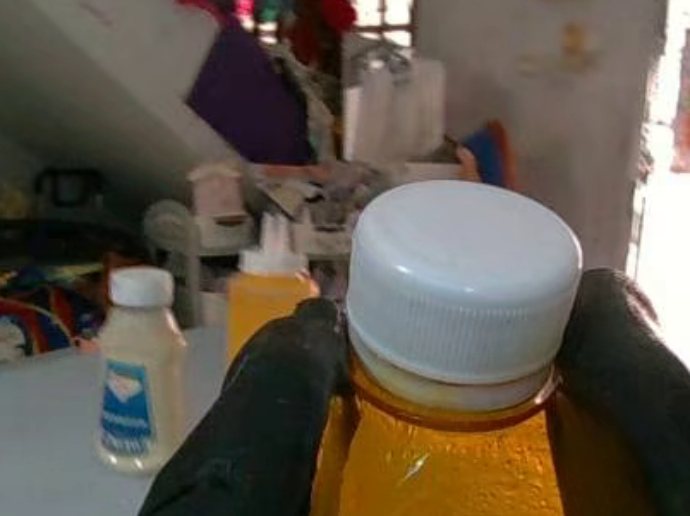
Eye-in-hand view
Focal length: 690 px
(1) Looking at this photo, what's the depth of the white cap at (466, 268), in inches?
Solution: Approximately 2.9 inches.
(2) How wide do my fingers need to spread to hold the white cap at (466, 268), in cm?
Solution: 2.6 centimetres or so.
